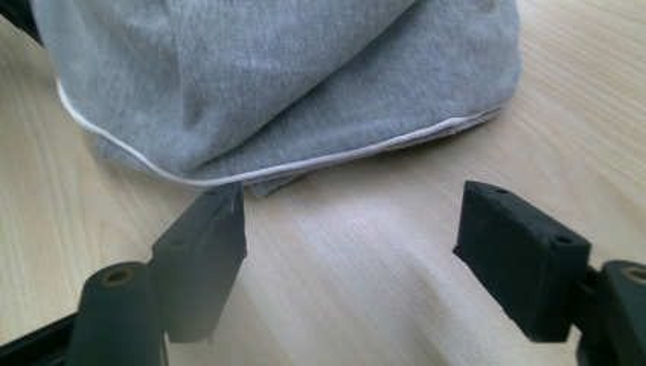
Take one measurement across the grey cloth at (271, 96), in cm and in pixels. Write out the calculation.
Actual span: about 20.7 cm
Edges: (63, 96), (511, 96)
Apparent span = 511 - 63 = 448 px
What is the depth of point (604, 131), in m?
0.158
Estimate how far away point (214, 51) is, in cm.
12.3
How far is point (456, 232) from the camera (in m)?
0.139
